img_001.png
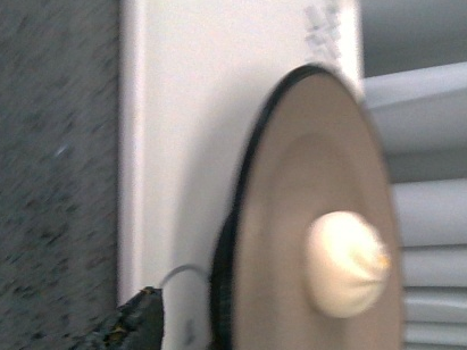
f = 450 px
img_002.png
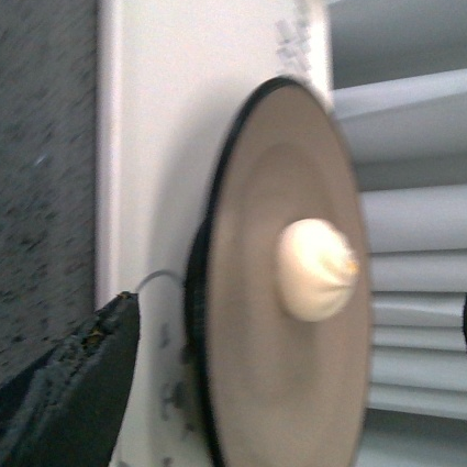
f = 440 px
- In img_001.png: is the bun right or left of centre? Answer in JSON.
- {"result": "right"}
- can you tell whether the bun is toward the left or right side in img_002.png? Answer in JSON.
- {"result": "right"}
